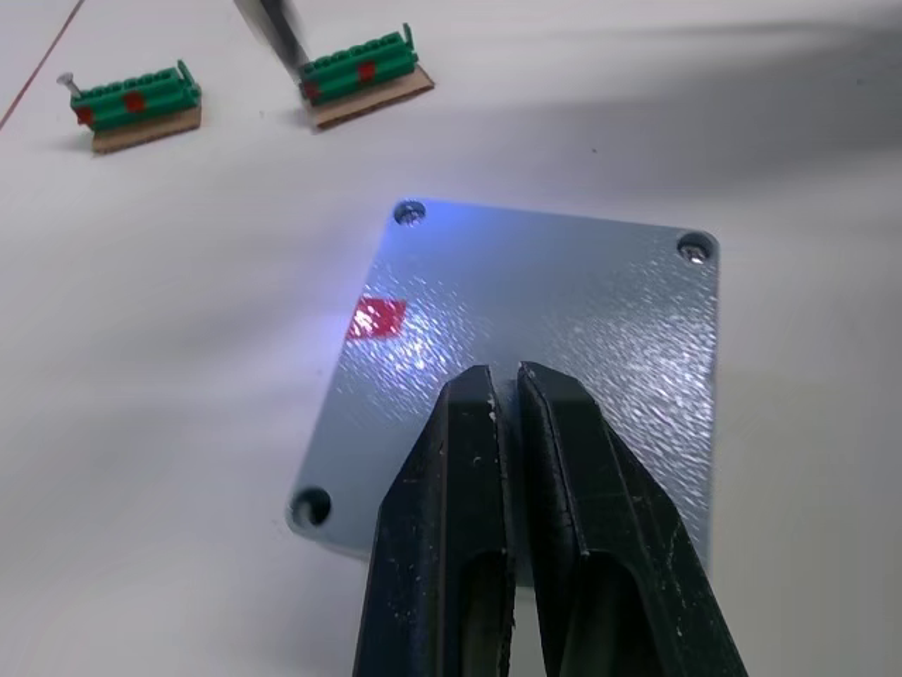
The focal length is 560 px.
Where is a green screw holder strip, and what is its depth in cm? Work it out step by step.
Position in the image: (374, 62)
Edge pixels: (302, 90), (413, 46)
Apparent size = sqrt((413 - 302)^2 + (90 - 46)^2) = 119 px
Physical size ≈ 4.8 cm
Depth = focal length * physical size / apparent size = 560 * 4.8 / 119 = 22.6 cm
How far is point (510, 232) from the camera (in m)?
0.119
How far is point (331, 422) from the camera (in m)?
0.103
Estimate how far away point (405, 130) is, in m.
0.222
